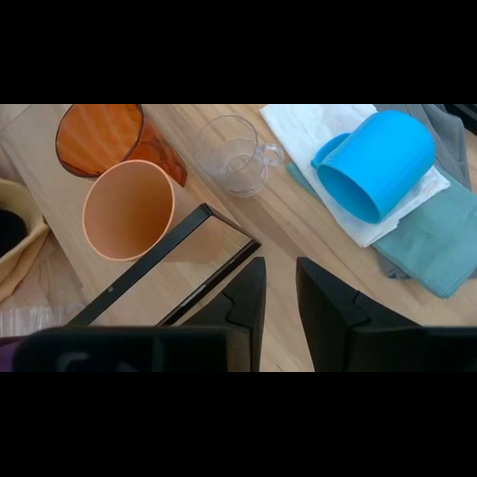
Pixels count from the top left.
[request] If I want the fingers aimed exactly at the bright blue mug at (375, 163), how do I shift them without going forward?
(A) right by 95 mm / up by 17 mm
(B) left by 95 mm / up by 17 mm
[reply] A
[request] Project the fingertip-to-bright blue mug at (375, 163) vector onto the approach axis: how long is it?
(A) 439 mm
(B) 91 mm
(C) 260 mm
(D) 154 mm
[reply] D
